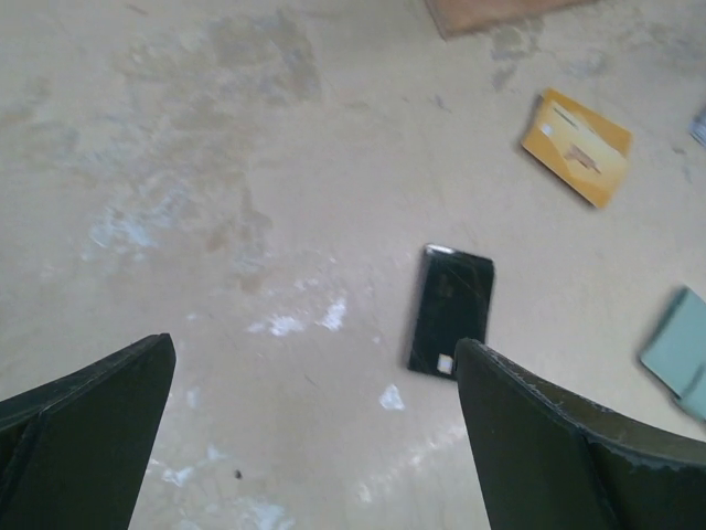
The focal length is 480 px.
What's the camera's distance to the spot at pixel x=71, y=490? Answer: Estimated at 88 millimeters.
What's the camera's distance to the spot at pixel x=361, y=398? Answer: Estimated at 325 millimeters.
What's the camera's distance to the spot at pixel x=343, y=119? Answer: Estimated at 363 millimeters.
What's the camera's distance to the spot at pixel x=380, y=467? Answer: Estimated at 319 millimeters.
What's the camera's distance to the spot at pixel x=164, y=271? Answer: Estimated at 312 millimeters.
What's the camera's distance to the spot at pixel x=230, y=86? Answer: Estimated at 347 millimeters.
